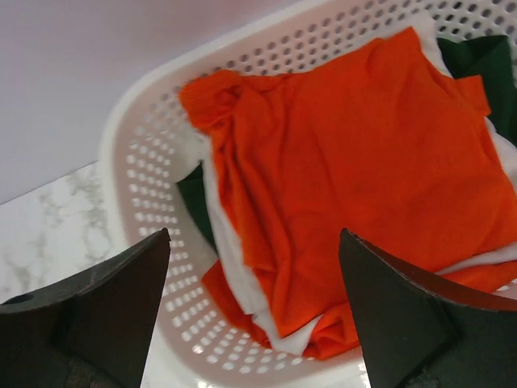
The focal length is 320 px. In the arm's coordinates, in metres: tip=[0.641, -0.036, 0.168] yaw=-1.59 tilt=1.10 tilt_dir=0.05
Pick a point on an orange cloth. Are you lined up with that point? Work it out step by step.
Orange cloth: at (370, 145)
Spot straight below the gripper: (268, 249)
Offset right in the image ≈ 0.078 m
Offset up in the image ≈ 0.077 m
Image right, in the arm's axes = (cos(yaw), sin(yaw)) = (cos(-1.59), sin(-1.59)) = (-0.019, -1.000)
Image up, in the arm's axes = (-sin(yaw), cos(yaw)) = (1.000, -0.019)
Move = offset right · image right + offset up · image up = 0.078 · (-0.019, -1.000) + 0.077 · (1.000, -0.019) = (0.076, -0.079) m
New position = tip + move = (0.641, -0.036) + (0.076, -0.079) = (0.717, -0.115) m
Distance to move = √(0.076² + (-0.079)²) = 0.110 m
Lined up (within 0.02 m)? 0.110 ≥ 0.02, so no
